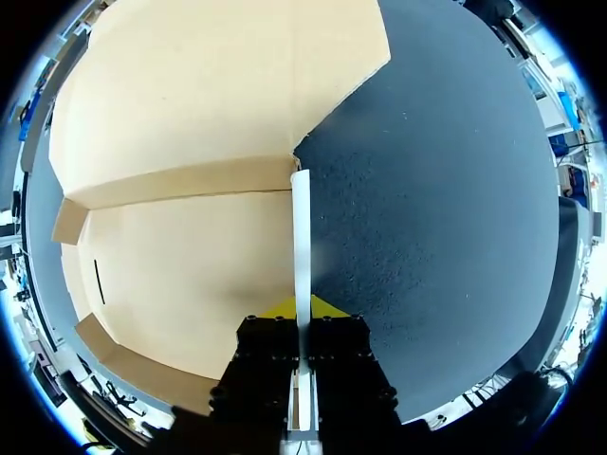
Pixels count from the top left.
Is distance camera to pixel [198, 95] smaller than 4 centimetres?
(a) No
(b) Yes
(a)
Measure pixel [327, 225] to pixel [198, 95], straight line.
(a) 12.2 centimetres
(b) 24.0 centimetres
(a)
Measure how far pixel [468, 201] and pixel [386, 290] are from each other.
(a) 5.3 centimetres
(b) 8.8 centimetres
(b)
distance from pixel [238, 223] to pixel [164, 286]?
(a) 14.4 centimetres
(b) 7.0 centimetres
(b)
Estimate depth: pixel [238, 223].
(a) 18.5 centimetres
(b) 10.2 centimetres
(b)
From where this photo was taken, how far away is pixel [327, 225]?
(a) 10.6 centimetres
(b) 6.4 centimetres
(a)
Need depth of pixel [386, 290] from the camera.
(a) 18.4 centimetres
(b) 10.9 centimetres
(b)
depth of pixel [254, 92]
(a) 10.1 centimetres
(b) 6.8 centimetres
(c) 4.6 centimetres
(d) 14.9 centimetres
(a)
